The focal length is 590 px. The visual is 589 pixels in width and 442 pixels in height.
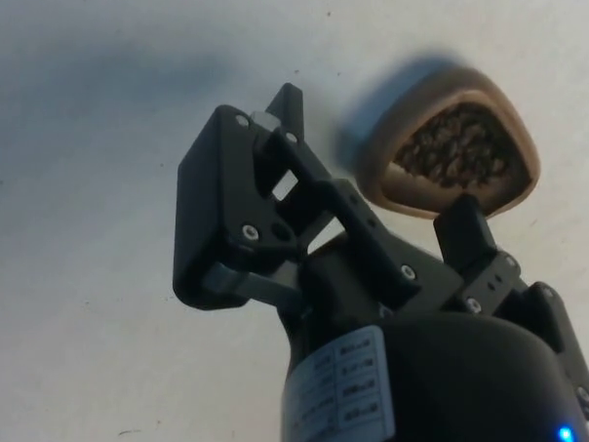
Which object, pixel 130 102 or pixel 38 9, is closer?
pixel 38 9

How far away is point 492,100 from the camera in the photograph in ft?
0.878

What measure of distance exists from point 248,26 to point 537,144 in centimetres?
16.4

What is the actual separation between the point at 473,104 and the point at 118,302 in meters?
0.224

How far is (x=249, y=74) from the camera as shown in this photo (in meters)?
0.262

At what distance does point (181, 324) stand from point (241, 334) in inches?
1.56

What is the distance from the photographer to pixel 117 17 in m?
0.238

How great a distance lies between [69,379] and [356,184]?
0.761ft

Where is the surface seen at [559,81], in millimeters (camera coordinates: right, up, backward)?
(126, 66, -287)

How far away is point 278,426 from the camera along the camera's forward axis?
467 millimetres

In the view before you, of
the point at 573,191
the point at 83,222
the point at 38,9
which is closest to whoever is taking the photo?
the point at 38,9

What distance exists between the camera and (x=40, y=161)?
0.278 m

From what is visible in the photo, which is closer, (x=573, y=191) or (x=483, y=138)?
(x=483, y=138)

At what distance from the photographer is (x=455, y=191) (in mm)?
311

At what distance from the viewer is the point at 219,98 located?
0.878 ft

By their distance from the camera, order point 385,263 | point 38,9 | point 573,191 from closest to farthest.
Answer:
point 385,263, point 38,9, point 573,191

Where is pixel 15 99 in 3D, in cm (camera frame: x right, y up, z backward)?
(-11.9, 5.2, -25.5)

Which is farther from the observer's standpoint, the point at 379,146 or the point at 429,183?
the point at 429,183

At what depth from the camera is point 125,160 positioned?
0.283 m

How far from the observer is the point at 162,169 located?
0.950 feet

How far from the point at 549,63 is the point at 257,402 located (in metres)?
0.300

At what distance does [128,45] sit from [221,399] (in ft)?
0.900

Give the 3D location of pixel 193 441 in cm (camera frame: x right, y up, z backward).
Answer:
(-7.9, -17.3, -46.5)
